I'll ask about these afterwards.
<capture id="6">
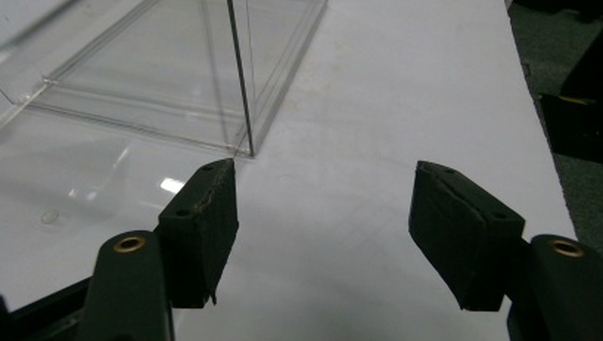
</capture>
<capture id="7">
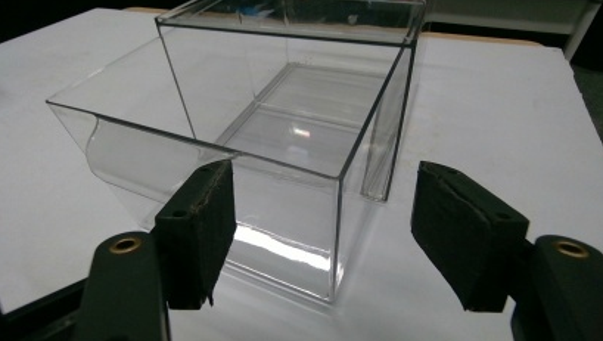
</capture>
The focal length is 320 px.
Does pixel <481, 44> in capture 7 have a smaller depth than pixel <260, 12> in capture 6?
No.
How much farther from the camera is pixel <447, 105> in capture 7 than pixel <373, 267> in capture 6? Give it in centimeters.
18cm.
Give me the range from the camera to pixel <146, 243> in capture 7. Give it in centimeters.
7cm.
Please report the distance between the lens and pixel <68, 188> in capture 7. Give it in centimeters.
25cm.
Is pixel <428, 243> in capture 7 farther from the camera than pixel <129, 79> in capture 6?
No.
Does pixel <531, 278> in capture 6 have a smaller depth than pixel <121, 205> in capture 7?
Yes.
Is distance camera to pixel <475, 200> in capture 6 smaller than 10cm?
Yes.
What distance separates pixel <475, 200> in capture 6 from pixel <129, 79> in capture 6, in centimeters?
22cm.
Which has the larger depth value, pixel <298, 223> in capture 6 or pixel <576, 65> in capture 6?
Pixel <576, 65> in capture 6.
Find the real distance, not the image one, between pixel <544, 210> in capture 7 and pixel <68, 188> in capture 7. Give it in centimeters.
35cm.
